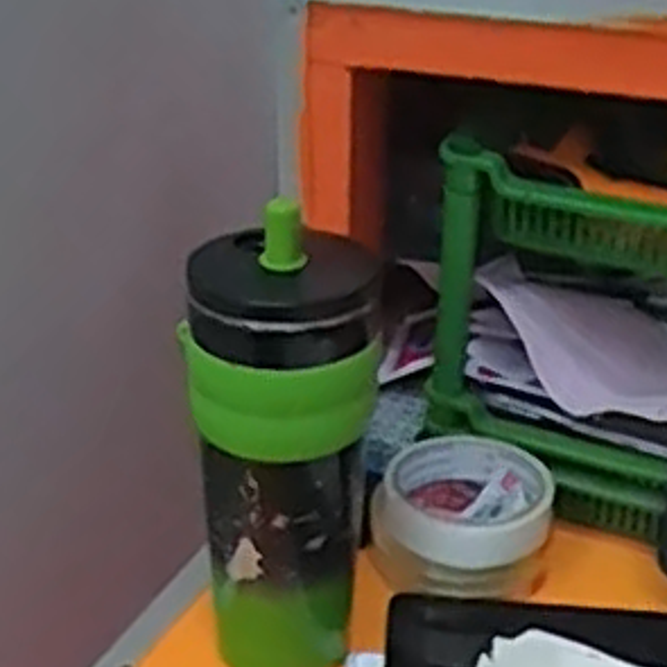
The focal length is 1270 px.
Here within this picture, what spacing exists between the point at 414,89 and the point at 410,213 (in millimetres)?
85

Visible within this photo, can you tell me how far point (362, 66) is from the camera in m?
0.66

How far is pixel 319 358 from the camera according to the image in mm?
540

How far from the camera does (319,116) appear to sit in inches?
26.73

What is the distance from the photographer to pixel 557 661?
58.6 centimetres

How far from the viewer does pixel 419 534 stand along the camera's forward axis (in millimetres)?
681

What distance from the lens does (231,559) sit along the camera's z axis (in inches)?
23.24

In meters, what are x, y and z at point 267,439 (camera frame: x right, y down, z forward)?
(-0.029, 0.047, 0.558)

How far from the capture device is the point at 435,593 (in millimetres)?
678

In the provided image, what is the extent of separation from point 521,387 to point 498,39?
0.21 meters

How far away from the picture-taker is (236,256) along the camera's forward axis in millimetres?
569

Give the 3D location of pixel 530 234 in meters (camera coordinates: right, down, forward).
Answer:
(0.107, -0.053, 0.704)

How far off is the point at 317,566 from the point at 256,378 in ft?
0.33

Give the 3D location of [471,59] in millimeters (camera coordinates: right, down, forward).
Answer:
(66, -132, 632)

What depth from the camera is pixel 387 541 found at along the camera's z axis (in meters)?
0.71

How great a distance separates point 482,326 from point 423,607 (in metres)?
0.18
